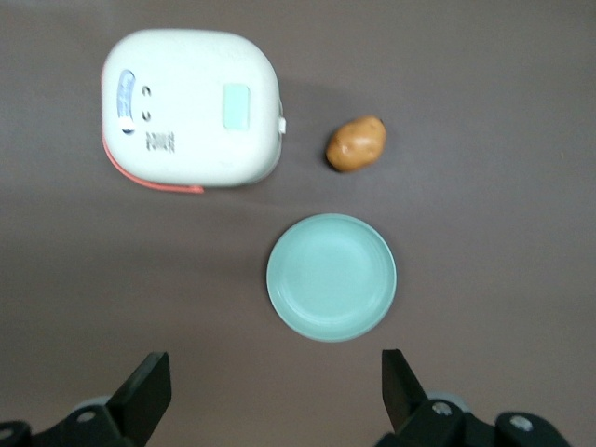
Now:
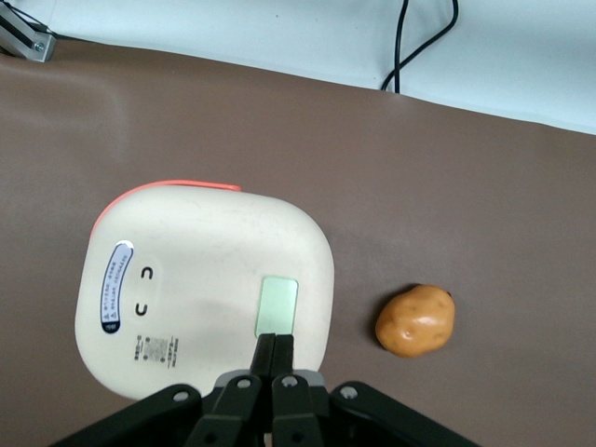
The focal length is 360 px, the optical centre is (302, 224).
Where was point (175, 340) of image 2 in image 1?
[171, 133]
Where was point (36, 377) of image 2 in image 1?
[79, 211]
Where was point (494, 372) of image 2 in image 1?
[419, 183]
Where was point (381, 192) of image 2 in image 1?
[329, 45]
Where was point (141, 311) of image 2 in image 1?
[146, 117]
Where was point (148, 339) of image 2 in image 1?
[153, 134]
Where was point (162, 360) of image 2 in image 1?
[165, 147]
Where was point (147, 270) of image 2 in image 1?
[146, 89]
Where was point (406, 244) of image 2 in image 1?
[350, 88]
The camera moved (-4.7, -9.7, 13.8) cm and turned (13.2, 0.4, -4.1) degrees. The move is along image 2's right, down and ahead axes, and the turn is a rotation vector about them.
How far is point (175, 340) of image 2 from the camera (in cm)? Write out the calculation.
Match in image 1: (171, 133)
Lens distortion: small
Without the rotation = (171, 133) rotated by (-13.2, -0.4, 4.1) degrees = (176, 209)
Shift in y = 209 - 340 = -131 px
Pixels from centre = 209 - 224 = -15 px
Depth = (focal length * move down - pixels from centre * move ahead) / shift = (360 * (-9.7) - (-15) * 13.8) / (-131) = (-3492 - (-207)) / (-131) = -3285 / (-131) = 25.1 cm
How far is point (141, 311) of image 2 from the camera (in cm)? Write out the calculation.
Match in image 1: (146, 117)
Lens distortion: small
Without the rotation = (146, 117) rotated by (-13.2, -0.4, 4.1) degrees = (155, 192)
Shift in y = 192 - 311 = -119 px
Pixels from centre = 192 - 224 = -32 px
Depth = (focal length * move down - pixels from centre * move ahead) / shift = (360 * (-9.7) - (-32) * 13.8) / (-119) = (-3492 - (-441.6)) / (-119) = -3050.4 / (-119) = 25.6 cm
